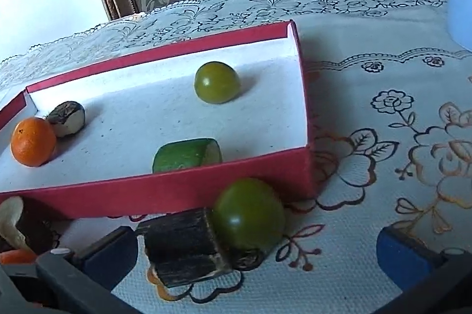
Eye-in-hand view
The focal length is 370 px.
**Question:** With a dark bar growing down from the image's top, would the green fruit seen at [247, 214] stay uncovered longer than the green chunk seen at [195, 152]?
**Answer:** yes

**Question:** To hide the part of the red-rimmed white tray seen at [141, 104], which half of the photo should you cover, the left or right?
**Answer:** left

**Question:** Measuring in pixels up from the bottom edge of the photo, is the green chunk seen at [195, 152] at a greater height than the green fruit seen at [247, 214]?
**Answer:** yes

